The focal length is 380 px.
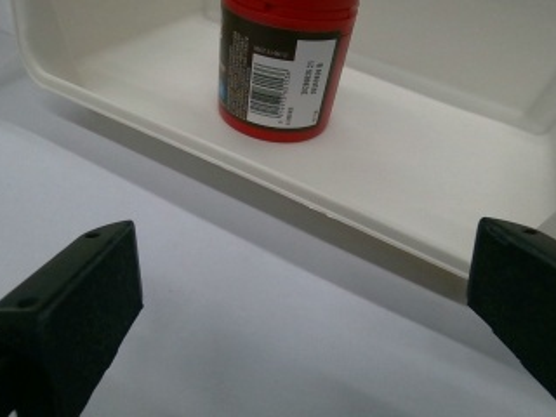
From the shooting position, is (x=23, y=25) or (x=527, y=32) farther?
(x=527, y=32)

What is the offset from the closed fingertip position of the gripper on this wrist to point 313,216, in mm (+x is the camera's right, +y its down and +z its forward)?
(9, -3, 59)

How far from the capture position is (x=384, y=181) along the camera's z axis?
19.7 cm

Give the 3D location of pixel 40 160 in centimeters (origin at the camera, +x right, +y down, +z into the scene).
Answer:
(-10.7, -2.2, 16.8)

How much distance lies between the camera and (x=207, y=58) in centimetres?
26.3

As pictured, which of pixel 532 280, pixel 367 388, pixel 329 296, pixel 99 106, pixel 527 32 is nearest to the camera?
pixel 532 280

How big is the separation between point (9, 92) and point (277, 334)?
192 mm

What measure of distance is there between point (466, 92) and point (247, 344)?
0.251 meters

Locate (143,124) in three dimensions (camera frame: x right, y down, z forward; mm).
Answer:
(-57, -35, 157)

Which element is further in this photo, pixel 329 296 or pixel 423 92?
pixel 423 92

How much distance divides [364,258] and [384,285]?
14 millimetres

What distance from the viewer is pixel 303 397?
0.116m

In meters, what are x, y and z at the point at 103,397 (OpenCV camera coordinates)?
(-0.050, 0.054, 0.106)

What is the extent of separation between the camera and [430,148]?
0.226 m

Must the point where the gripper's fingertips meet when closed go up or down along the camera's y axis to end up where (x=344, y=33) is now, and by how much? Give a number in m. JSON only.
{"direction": "up", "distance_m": 0.086}

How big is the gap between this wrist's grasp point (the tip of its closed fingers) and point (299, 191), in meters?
0.030

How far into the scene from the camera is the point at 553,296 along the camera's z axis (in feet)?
0.229

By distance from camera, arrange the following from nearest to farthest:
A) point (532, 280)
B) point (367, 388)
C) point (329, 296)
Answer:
1. point (532, 280)
2. point (367, 388)
3. point (329, 296)

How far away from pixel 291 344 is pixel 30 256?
98 mm

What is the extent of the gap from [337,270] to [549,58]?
0.715 ft

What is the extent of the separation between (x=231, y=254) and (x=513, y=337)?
0.097 meters

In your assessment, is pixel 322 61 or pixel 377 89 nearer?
pixel 322 61

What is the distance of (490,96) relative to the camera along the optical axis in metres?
0.274

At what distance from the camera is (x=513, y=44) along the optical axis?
252mm

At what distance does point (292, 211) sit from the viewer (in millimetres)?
171

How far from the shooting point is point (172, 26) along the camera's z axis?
287mm

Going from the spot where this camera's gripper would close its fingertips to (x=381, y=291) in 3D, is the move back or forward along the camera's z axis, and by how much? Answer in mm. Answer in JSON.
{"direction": "forward", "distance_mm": 36}
